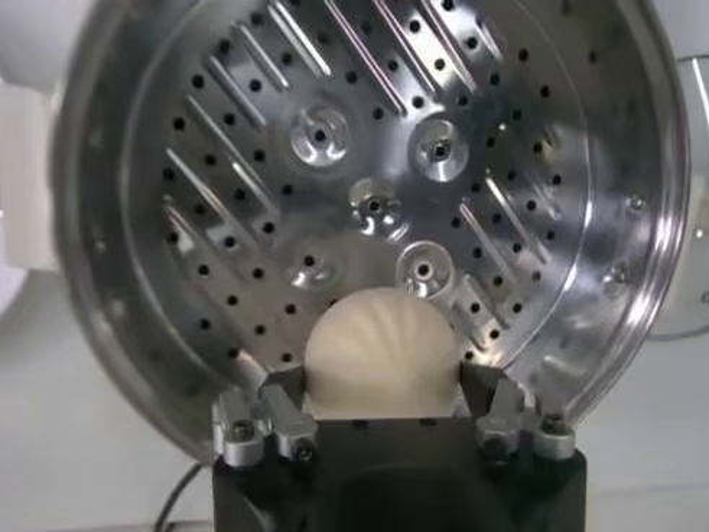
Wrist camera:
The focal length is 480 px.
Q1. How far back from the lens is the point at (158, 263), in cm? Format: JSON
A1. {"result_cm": 27.8}

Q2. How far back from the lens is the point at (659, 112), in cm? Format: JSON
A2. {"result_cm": 22.8}

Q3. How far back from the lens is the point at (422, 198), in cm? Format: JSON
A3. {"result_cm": 29.6}

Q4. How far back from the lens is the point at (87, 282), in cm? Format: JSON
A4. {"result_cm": 21.3}

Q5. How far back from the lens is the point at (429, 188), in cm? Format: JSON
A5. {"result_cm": 29.5}

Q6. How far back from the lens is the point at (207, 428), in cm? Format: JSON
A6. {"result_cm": 23.4}

